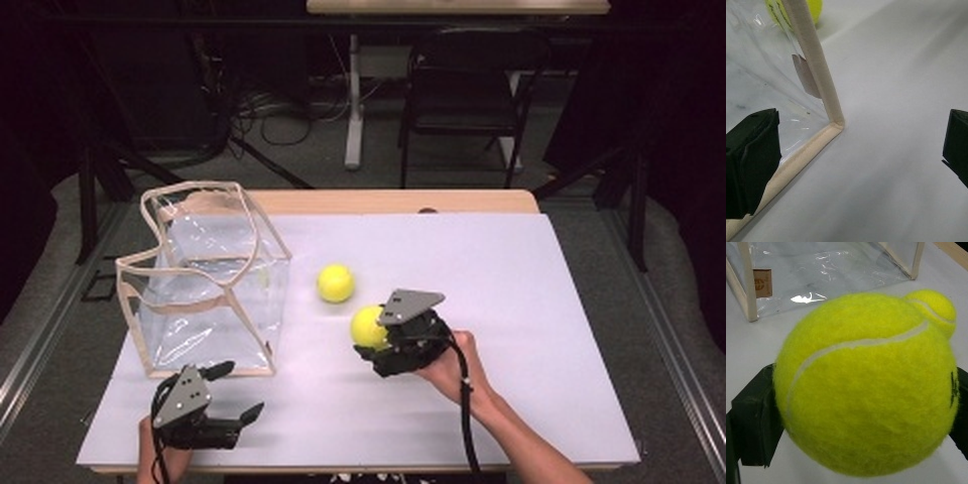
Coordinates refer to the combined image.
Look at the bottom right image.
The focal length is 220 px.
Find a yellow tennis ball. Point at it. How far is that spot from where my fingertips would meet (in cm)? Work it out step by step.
Where the fingertips would meet: pixel (858, 375), depth ≈ 11.2 cm
Yellow tennis ball: pixel (866, 383), depth ≈ 5.7 cm
Ahead = object depth - fingertip depth = 5.7 - 11.2 = -5.5 cm
Right of the fingertips ≈ -0.2 cm
Down from the fingertips ≈ -0.1 cm
Straight-line distance = √(ahead² + right² + down²) = √((-5.5)² + (-0.2)² + (-0.1)²) = 5.5 cm
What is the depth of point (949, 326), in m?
0.208
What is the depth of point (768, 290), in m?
0.227
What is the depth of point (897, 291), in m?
0.311
